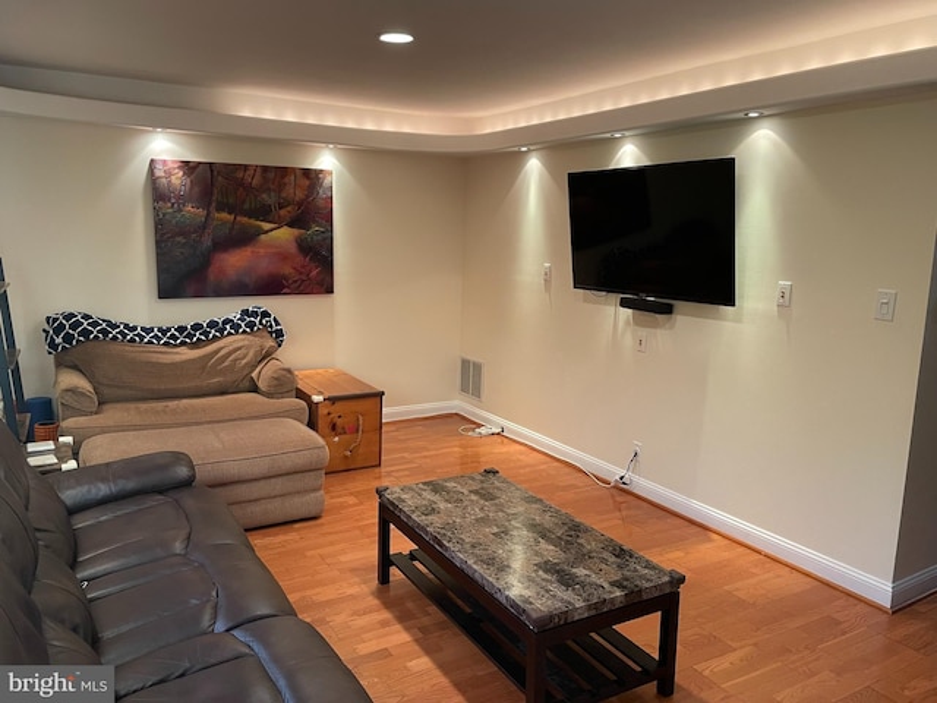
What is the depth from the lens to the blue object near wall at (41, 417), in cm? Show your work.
Edges: (34, 396), (37, 440)
Real size across the line of sight ≈ 25.7 cm
Size in pixels = √((37 − 34)² + (440 − 396)²) = 44 px
Focal length ≈ 720 px
Depth = focal length × real size ÷ size in pixels = 720 × 25.7 ÷ 44 = 420.5 cm
